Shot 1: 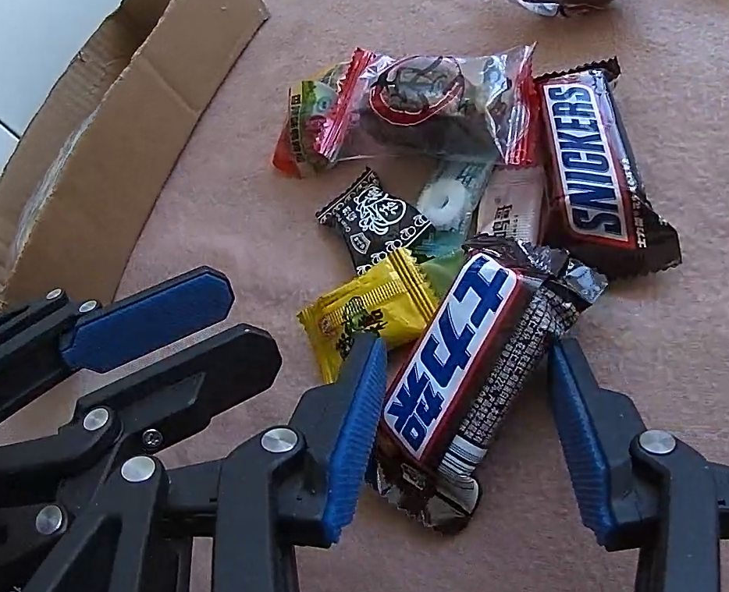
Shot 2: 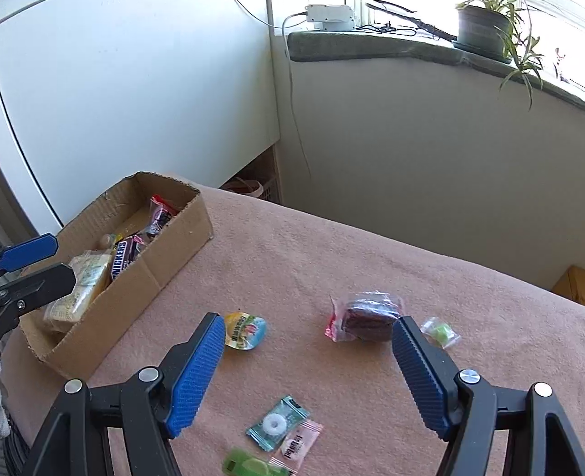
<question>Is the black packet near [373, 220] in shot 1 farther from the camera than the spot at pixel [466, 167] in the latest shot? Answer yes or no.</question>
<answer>No.</answer>
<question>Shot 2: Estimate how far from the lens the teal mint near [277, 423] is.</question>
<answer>18 centimetres.</answer>
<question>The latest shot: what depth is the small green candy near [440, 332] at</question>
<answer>21 centimetres.</answer>
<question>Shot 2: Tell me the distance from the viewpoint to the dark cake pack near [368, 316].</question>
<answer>21 centimetres.</answer>
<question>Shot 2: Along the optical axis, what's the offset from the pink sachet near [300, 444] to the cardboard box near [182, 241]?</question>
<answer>12 centimetres.</answer>
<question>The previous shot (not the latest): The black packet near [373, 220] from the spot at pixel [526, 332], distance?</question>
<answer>7 centimetres.</answer>
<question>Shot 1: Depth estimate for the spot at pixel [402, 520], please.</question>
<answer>13 centimetres.</answer>
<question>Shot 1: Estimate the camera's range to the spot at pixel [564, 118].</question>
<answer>13 centimetres.</answer>
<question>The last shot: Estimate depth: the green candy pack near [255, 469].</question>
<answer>15 centimetres.</answer>
